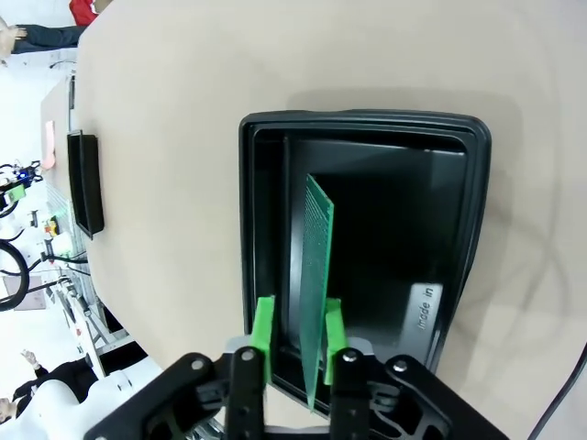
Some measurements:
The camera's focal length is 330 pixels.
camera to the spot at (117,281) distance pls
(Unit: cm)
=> Roughly 52 cm.
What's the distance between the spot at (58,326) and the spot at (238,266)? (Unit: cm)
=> Close to 307 cm.
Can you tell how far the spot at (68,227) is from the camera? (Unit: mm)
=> About 1449 mm from the camera.
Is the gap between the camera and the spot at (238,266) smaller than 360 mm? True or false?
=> true
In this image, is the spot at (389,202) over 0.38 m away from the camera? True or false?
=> false
